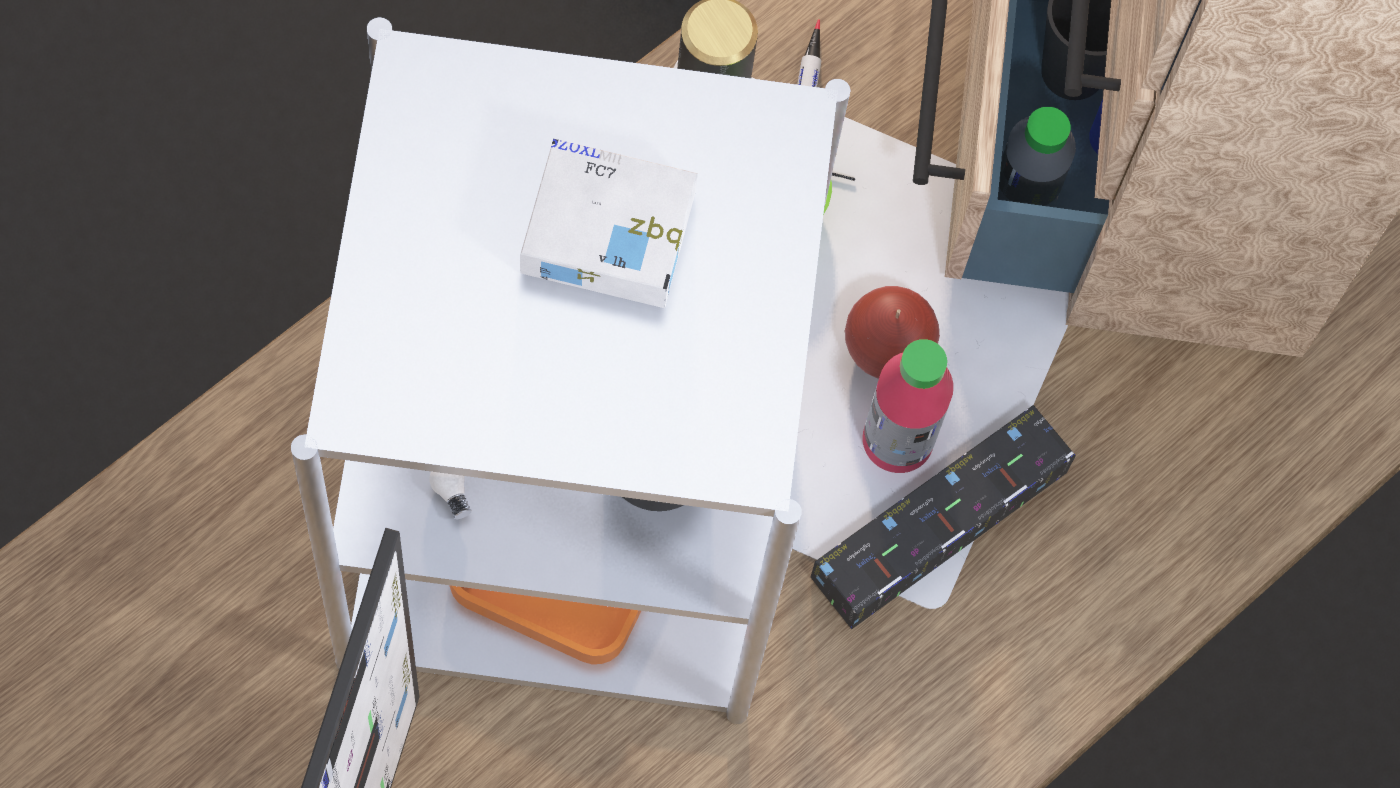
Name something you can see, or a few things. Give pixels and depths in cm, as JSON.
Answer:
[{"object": "bulb", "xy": [451, 492], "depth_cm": 185.9}]

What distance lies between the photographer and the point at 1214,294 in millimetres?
2099

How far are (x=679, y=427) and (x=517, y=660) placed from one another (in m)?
0.426

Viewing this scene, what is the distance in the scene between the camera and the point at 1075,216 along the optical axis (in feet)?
6.777

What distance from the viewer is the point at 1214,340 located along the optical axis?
2.173 metres

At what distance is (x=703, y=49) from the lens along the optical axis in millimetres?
2093

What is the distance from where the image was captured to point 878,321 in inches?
83.02

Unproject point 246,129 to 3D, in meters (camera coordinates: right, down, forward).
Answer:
(-0.483, -0.282, 3.244)

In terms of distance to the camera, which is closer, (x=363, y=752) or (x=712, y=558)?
(x=363, y=752)

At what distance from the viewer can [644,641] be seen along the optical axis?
2.067m

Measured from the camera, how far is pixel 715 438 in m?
1.678

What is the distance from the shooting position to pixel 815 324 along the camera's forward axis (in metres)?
2.170

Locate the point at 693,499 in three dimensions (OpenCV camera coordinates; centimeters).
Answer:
(-0.4, 5.8, 166.5)

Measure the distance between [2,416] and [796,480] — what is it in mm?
1259

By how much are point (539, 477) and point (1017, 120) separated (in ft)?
2.251

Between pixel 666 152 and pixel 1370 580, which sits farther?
pixel 1370 580

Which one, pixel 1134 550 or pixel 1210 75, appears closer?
pixel 1210 75

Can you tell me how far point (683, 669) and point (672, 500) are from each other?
1.347 feet
